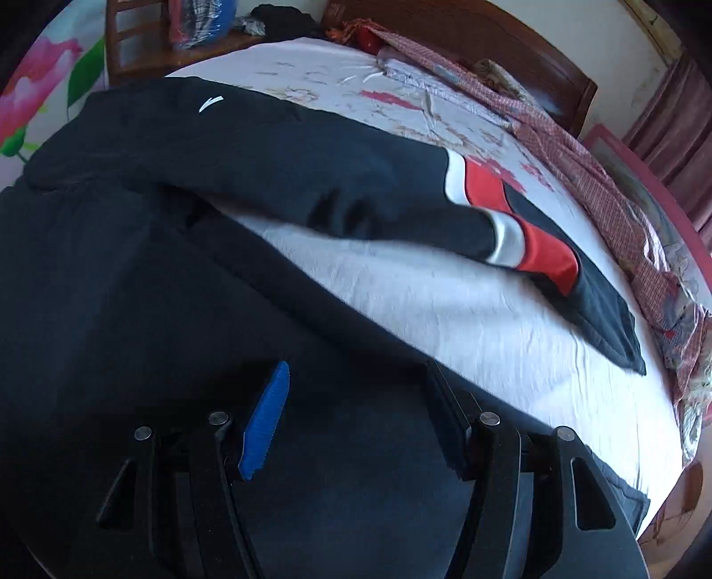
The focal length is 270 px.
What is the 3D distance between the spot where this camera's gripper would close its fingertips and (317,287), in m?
0.047

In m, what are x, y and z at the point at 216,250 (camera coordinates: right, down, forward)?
(-0.073, -0.024, 0.128)

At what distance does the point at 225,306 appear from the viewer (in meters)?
0.116

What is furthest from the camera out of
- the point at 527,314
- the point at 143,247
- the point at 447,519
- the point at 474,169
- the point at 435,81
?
the point at 435,81

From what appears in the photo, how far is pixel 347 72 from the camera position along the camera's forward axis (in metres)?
0.445

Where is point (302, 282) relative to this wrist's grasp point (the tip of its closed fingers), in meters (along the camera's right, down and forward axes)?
(-0.028, -0.044, 0.004)

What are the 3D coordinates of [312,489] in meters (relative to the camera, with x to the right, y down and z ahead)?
(-0.017, 0.074, 0.087)

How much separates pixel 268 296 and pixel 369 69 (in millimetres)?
726

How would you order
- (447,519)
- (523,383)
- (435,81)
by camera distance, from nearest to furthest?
(447,519)
(523,383)
(435,81)

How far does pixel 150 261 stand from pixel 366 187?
136 millimetres

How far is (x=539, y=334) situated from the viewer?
183 millimetres

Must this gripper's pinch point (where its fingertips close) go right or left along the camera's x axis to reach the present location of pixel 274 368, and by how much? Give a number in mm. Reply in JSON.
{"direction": "left", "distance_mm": 33}

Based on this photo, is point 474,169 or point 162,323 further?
point 474,169

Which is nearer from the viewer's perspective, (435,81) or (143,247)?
(143,247)

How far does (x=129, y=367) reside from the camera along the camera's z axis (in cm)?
8.5

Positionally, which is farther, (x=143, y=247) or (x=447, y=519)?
(x=143, y=247)

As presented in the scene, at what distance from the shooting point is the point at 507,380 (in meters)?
0.149

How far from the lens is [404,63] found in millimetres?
691

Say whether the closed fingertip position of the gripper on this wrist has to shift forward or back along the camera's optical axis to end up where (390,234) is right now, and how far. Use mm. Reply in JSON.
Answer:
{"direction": "forward", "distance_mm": 42}

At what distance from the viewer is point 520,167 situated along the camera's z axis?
0.436 meters

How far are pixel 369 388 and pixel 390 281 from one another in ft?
0.218

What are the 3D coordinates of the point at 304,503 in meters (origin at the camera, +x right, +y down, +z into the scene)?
(-0.020, 0.079, 0.083)

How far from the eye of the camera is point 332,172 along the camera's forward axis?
155 mm

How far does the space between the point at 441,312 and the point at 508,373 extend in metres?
0.062

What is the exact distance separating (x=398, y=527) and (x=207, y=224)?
17.8 cm

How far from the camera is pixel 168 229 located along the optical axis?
0.124 m

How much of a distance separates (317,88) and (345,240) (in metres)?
0.322
